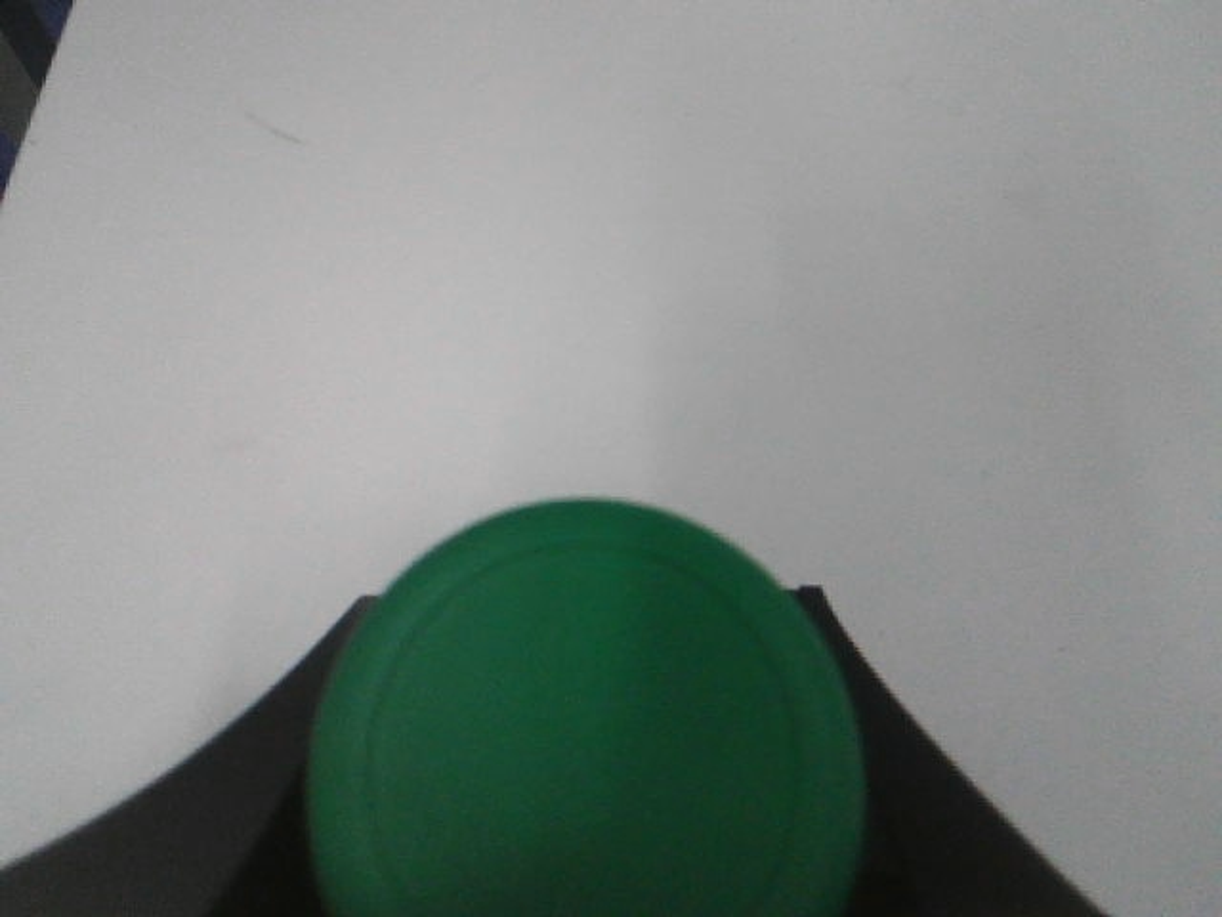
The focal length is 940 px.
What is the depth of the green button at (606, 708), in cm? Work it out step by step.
Actual size ≈ 4.2 cm
Endpoints: (319, 708), (850, 708)
Size in pixels = 850 − 319 = 531 px
Distance = focal length × actual size ÷ size in pixels = 940 × 4.2 ÷ 531 = 7.4 cm
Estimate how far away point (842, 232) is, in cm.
17.6
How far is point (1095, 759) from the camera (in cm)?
15.5
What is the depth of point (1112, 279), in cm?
17.6
